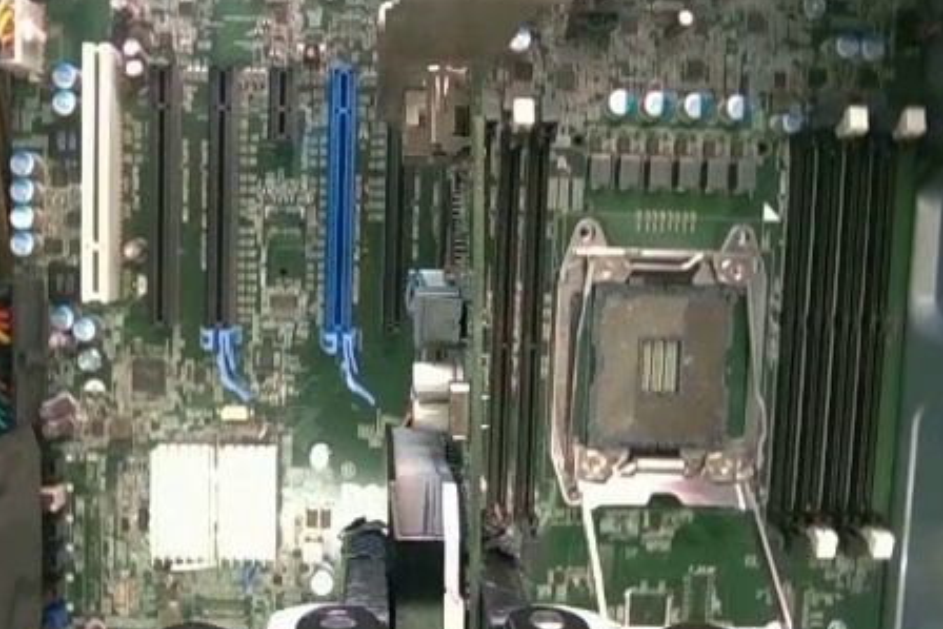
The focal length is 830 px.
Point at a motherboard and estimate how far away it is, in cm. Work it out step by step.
Location: (251, 249)
Opposite edges: (19, 265), (901, 289)
Size in pixels = sqrt((901 - 19)**2 + (289 - 265)**2) = 882 px
Physical size ~ 31.6 cm
Distance from the camera = focal length * physical size / size in pixels = 830 * 31.6 / 882 = 29.7 cm
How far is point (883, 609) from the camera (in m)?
0.306
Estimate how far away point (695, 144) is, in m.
0.292
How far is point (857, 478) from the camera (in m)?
0.297
